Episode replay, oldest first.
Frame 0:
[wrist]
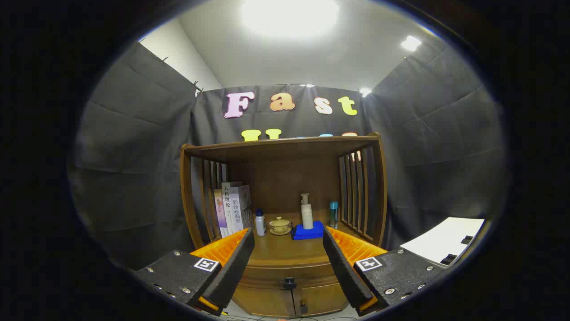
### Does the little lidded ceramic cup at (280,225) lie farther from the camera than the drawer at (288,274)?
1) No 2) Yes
2) Yes

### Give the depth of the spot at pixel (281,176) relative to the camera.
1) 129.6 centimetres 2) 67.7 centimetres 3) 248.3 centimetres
2) 67.7 centimetres

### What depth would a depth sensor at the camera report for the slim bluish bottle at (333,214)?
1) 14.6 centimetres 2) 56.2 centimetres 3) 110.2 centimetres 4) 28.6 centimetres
2) 56.2 centimetres

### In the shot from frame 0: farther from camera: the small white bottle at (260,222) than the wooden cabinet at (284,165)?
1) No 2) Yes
1) No

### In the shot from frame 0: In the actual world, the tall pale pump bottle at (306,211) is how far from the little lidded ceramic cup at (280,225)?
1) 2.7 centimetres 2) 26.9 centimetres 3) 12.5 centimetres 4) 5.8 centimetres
3) 12.5 centimetres

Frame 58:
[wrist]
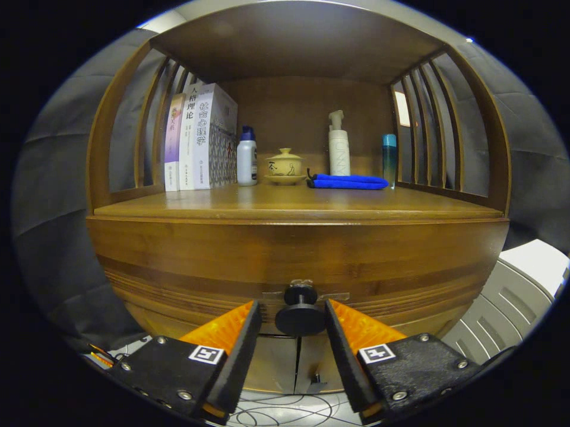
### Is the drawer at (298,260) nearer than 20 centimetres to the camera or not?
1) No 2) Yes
2) Yes

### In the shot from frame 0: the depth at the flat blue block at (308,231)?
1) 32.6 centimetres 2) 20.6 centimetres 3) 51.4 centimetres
3) 51.4 centimetres

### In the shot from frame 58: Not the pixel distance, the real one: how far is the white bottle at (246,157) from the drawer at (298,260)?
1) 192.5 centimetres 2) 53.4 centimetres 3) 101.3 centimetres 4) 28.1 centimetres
4) 28.1 centimetres

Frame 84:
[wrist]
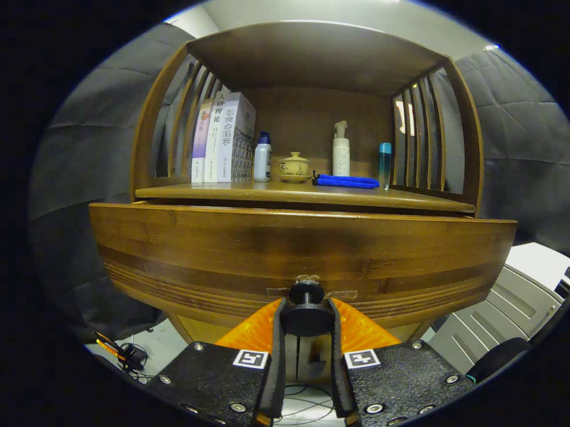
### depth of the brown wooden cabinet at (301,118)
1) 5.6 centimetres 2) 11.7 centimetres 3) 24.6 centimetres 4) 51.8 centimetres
4) 51.8 centimetres

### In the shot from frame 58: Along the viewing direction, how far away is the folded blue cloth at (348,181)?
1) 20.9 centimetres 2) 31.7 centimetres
2) 31.7 centimetres

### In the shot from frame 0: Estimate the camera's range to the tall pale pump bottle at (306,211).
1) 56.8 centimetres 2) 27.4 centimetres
1) 56.8 centimetres

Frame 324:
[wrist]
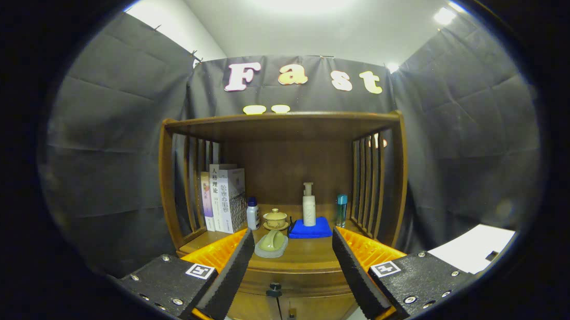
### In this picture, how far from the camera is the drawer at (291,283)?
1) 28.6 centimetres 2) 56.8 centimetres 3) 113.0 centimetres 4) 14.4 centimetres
1) 28.6 centimetres

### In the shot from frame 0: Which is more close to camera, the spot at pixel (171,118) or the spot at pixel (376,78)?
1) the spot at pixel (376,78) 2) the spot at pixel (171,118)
2) the spot at pixel (171,118)

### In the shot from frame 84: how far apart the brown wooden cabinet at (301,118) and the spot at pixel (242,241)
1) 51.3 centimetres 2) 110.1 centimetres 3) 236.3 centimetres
1) 51.3 centimetres

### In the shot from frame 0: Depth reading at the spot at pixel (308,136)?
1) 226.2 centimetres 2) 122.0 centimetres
2) 122.0 centimetres

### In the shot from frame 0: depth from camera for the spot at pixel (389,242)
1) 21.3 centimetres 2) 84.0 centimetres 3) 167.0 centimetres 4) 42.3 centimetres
2) 84.0 centimetres

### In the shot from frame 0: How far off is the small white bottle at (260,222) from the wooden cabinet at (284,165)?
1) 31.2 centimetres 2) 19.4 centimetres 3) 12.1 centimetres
1) 31.2 centimetres

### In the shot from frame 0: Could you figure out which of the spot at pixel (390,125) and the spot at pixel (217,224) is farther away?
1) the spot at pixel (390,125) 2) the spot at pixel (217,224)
1) the spot at pixel (390,125)

